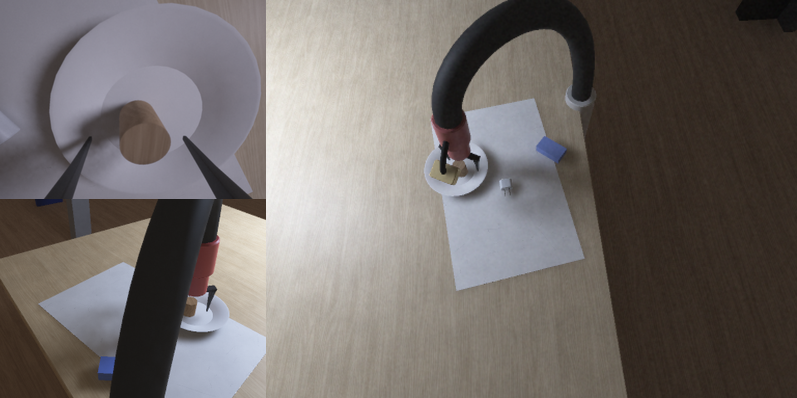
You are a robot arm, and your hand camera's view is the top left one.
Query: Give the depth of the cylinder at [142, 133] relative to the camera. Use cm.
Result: 7.8
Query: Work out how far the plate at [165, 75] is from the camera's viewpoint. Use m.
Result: 0.107
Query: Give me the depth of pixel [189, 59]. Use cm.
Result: 9.9
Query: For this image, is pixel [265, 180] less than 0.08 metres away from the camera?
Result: No
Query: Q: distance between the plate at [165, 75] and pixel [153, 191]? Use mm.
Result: 122
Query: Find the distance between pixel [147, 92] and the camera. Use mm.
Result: 110
